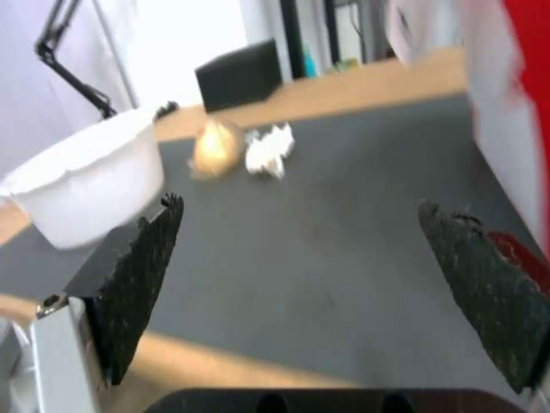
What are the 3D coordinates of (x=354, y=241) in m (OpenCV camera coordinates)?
(0.077, 0.024, 0.267)

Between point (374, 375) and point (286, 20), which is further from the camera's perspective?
point (286, 20)

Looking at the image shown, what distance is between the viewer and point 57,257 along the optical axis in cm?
41.7

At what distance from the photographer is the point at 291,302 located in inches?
9.38

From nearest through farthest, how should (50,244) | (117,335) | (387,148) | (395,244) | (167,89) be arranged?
(117,335) < (395,244) < (387,148) < (50,244) < (167,89)

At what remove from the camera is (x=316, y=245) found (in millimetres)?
278

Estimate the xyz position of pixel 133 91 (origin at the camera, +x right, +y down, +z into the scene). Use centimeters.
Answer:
(-54.1, -33.5, 107.7)

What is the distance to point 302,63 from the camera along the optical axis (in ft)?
3.054

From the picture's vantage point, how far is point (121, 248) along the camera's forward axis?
0.280 feet

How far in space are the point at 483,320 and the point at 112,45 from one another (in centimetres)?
122.4

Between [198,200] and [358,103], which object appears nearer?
[198,200]

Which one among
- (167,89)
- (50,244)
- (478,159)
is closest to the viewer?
(478,159)

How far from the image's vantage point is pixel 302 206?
33.1 centimetres

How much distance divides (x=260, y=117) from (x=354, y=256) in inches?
17.10

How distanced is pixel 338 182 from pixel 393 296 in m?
0.151

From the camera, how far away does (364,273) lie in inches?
9.36

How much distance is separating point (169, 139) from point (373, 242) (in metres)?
0.603

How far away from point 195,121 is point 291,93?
0.933 feet

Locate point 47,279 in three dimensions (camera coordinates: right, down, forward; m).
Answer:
(-0.307, 0.074, 0.380)

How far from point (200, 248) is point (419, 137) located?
29.9cm

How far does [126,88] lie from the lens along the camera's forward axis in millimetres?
1047

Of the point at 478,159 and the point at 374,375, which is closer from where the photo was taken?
the point at 374,375

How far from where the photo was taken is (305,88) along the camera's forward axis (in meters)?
0.693
